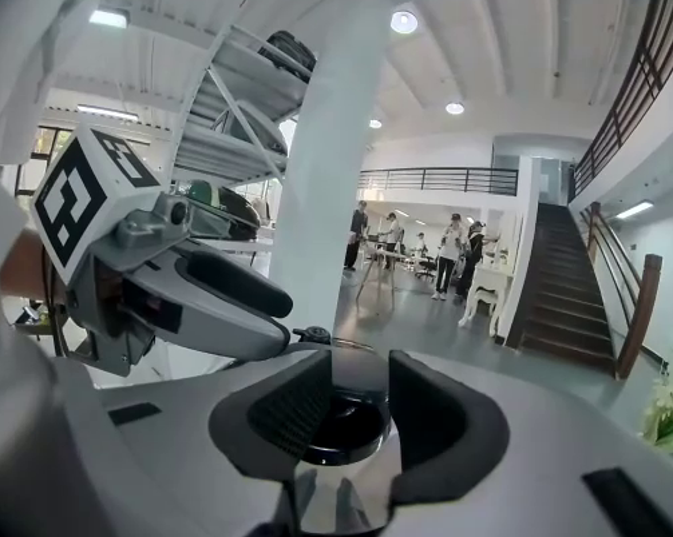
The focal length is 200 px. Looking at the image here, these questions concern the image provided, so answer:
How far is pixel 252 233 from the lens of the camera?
3.172 ft

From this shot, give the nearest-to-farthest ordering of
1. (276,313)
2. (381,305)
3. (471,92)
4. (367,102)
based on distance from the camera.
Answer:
1. (276,313)
2. (367,102)
3. (381,305)
4. (471,92)

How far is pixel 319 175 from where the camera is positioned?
29.01 inches

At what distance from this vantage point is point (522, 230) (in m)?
1.656

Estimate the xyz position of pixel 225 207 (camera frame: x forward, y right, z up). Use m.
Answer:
(0.801, -0.480, 0.252)

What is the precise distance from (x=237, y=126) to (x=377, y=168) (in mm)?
7364

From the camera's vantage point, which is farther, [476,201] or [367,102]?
[476,201]

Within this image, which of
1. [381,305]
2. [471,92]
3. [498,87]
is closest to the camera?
[381,305]

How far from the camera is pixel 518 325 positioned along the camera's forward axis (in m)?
1.592

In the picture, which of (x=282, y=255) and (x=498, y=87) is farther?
(x=498, y=87)

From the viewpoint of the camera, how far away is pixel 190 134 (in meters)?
0.624

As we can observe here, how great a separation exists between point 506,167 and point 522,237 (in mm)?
5269

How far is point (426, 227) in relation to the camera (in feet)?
20.738

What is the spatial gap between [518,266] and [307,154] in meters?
2.219

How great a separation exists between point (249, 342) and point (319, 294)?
77.5 cm

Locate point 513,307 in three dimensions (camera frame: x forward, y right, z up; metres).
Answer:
(1.656, 1.829, -0.453)

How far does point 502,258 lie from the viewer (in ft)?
7.923

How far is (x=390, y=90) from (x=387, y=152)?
2.288 meters

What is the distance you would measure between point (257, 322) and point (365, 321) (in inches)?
87.25

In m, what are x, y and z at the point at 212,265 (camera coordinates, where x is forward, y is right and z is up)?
(0.162, -0.107, 0.002)

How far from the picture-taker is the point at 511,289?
167.4 centimetres

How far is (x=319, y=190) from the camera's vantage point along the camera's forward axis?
753 mm

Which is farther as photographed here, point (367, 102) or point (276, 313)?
point (367, 102)
